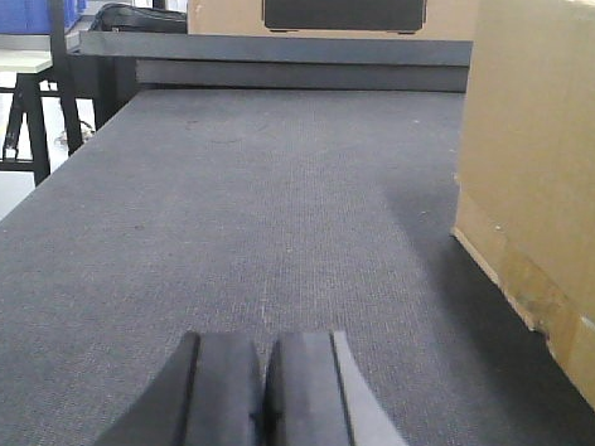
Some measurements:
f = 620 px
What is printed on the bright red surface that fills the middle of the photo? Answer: The surface in the middle is dark grey, not bright red, and nothing is printed on it.
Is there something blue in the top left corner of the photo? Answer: Yes, there is.
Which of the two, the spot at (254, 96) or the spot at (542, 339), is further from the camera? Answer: Looks like the spot at (254, 96).
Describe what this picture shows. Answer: A gripper's dark fingers point out over a plain dark grey surface, with a brown cardboard box on the right and another cardboard box with a black patch at the back.
